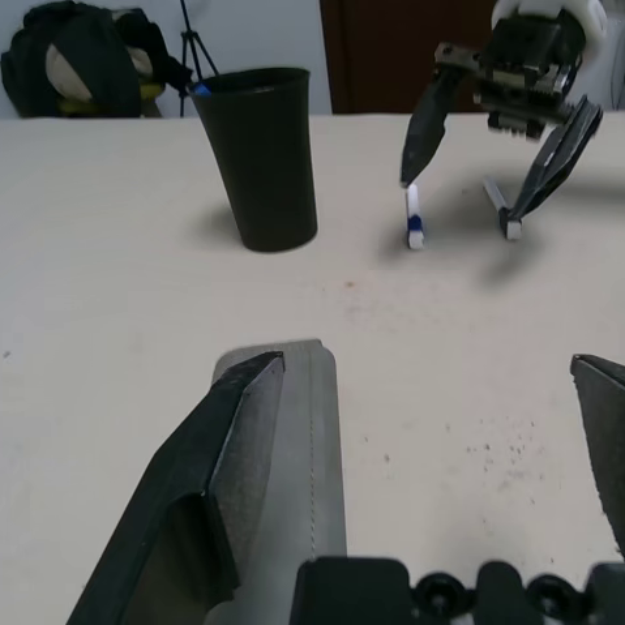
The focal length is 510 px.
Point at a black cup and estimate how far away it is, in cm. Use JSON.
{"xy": [255, 110], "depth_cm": 31.0}
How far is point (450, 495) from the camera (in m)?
0.20
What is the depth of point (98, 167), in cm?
58.7
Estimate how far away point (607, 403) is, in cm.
10.1
